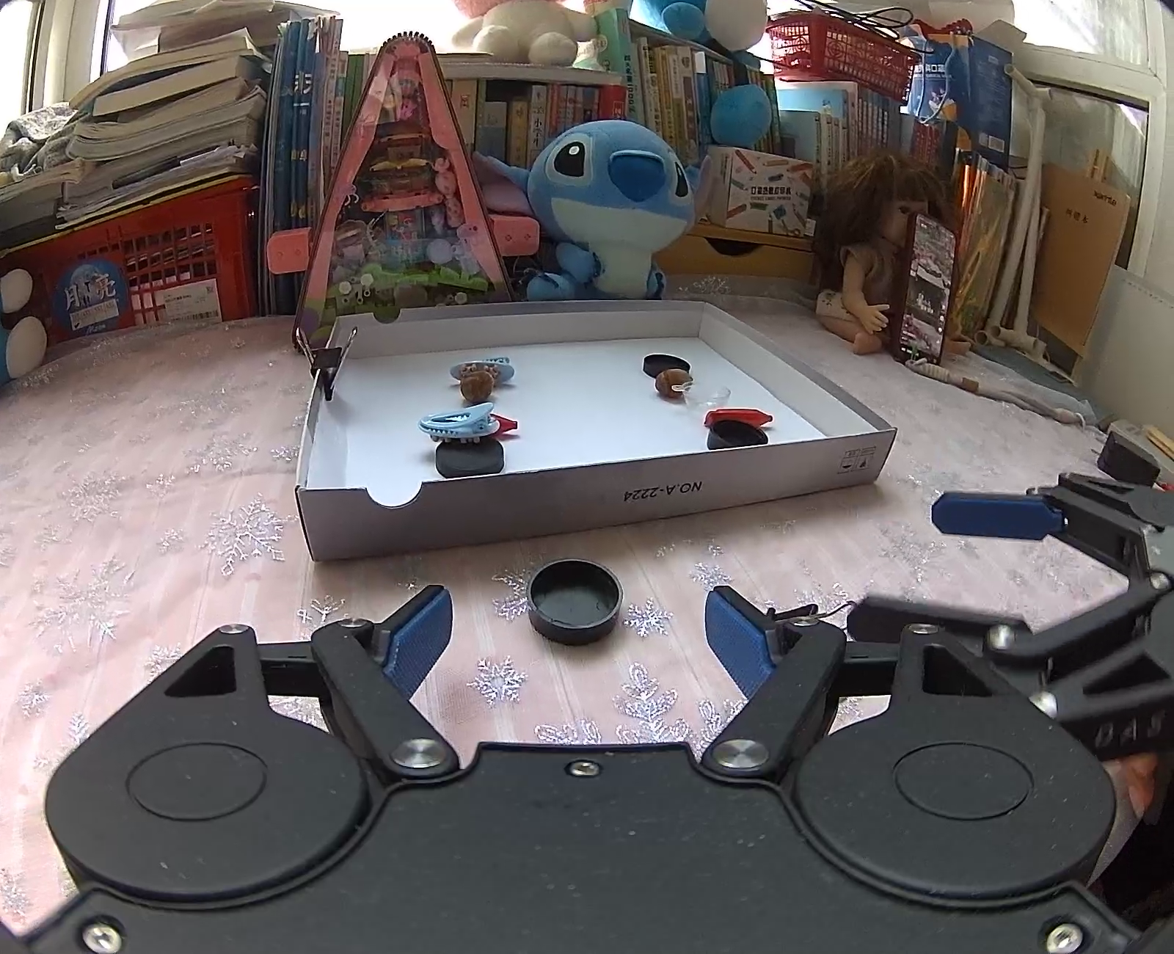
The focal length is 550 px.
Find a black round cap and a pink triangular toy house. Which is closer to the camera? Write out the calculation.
Black round cap: pixel (576, 600), depth ≈ 19.4 cm
Pink triangular toy house: pixel (400, 206), depth ≈ 37.1 cm
Comparison: 19.4 < 37.1
Answer: black round cap
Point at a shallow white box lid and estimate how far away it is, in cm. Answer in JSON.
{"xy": [587, 507], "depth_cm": 22.7}
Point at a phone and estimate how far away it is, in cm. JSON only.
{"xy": [923, 290], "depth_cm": 48.3}
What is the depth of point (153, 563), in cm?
17.9
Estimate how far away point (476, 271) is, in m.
0.412
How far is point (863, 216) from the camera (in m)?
0.491
